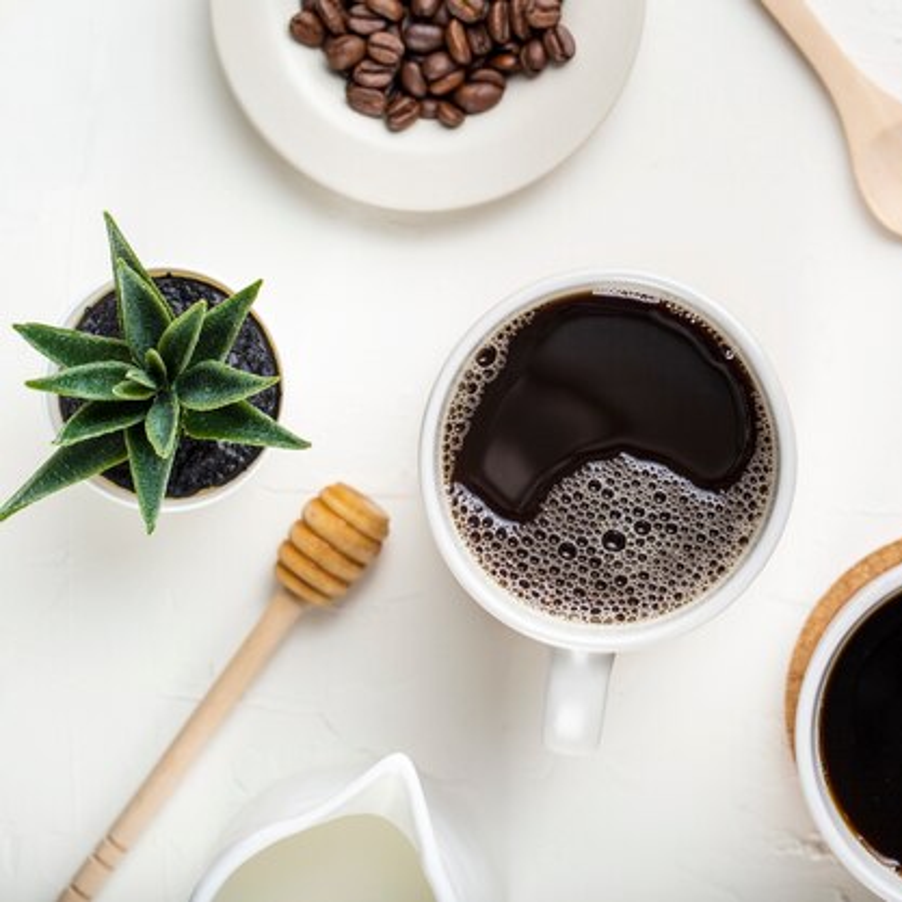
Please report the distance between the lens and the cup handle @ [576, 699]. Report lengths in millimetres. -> 574
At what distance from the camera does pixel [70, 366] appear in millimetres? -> 573
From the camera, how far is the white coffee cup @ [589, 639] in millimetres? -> 583
